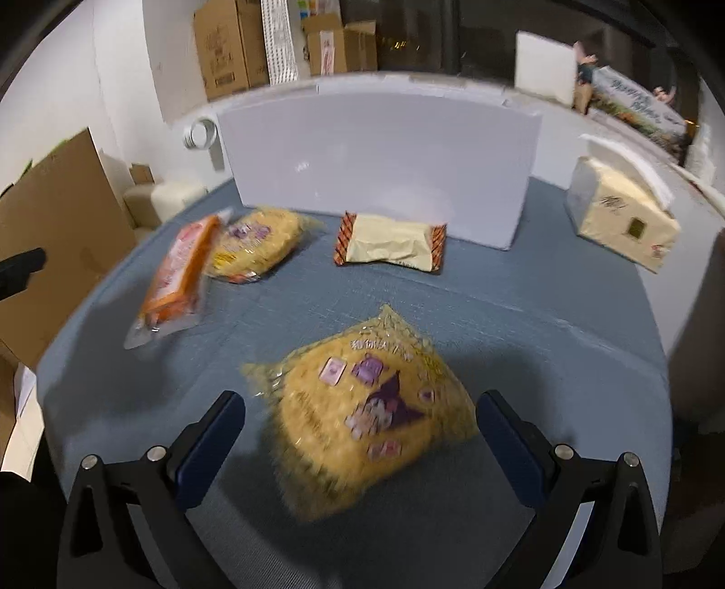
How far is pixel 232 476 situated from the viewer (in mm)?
111

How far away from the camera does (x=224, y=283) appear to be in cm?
19.9

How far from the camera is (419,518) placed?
9.6 centimetres

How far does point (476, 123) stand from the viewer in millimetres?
140

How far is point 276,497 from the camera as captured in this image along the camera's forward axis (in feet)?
0.34

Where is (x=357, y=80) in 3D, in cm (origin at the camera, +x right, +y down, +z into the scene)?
(0.0, -37.1, 32.9)

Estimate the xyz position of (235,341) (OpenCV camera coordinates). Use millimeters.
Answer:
(-77, 18, 164)

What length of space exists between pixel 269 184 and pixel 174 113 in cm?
77.6

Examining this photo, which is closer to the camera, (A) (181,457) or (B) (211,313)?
(A) (181,457)

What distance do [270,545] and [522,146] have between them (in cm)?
27.0

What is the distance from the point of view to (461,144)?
0.514 feet

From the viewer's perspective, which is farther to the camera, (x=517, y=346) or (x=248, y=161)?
(x=248, y=161)

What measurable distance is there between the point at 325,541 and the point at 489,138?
0.25 metres

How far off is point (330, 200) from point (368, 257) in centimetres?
8.2

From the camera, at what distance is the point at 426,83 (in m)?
0.29

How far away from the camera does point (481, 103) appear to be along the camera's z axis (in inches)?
5.02

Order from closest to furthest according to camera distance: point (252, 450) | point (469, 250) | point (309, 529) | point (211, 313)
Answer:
point (309, 529), point (252, 450), point (211, 313), point (469, 250)

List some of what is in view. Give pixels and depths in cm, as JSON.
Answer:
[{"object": "blue worktop", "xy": [544, 317], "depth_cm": 16.0}, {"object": "yellow noodle pack", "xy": [363, 417], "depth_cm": 11.3}]
